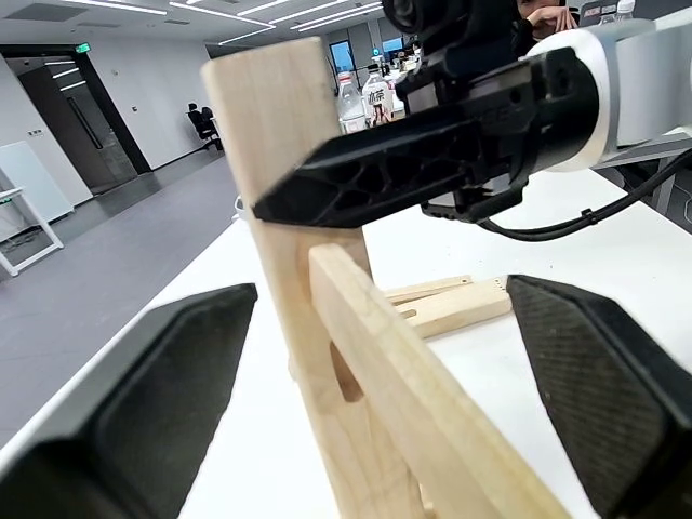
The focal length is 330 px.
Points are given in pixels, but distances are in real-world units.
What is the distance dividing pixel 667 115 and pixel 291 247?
17.5 cm

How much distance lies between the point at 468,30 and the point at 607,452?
0.149m

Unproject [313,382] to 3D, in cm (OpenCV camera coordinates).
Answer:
(-1.9, 4.2, 13.0)

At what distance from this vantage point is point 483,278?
1.241 feet

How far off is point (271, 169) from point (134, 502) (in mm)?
93

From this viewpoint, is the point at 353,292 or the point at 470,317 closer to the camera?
the point at 353,292

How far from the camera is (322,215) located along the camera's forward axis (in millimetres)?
115

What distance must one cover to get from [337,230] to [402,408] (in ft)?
0.215

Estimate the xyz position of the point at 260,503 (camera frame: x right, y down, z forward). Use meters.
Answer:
(-0.069, 0.155, 0.223)

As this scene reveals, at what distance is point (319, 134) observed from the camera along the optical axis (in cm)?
11.3

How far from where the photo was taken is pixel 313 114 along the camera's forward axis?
0.111m

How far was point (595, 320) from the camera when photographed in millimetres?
64

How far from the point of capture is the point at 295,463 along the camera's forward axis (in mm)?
242

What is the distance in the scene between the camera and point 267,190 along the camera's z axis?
11.1cm

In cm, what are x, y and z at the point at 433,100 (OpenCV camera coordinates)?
(3.1, -7.7, 14.3)

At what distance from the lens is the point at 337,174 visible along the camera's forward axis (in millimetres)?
113

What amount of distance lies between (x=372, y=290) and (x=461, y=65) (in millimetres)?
104

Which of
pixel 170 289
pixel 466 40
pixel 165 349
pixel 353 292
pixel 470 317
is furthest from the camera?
pixel 170 289

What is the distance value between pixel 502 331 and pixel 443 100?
0.233 metres

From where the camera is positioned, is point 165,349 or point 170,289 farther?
point 170,289

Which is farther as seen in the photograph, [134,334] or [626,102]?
[626,102]

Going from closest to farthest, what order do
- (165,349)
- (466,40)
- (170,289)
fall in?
1. (165,349)
2. (466,40)
3. (170,289)

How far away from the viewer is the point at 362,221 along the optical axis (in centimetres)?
12.1
